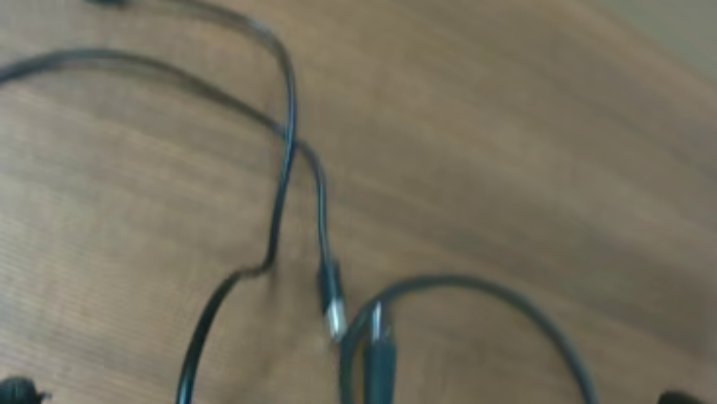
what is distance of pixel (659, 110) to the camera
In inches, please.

About 17 in.

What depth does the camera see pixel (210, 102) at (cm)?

About 27 cm.

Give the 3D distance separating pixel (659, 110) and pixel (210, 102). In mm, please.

About 311 mm.

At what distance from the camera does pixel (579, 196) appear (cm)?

About 35 cm.

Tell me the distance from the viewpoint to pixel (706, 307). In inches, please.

About 14 in.

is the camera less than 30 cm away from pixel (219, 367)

Yes.

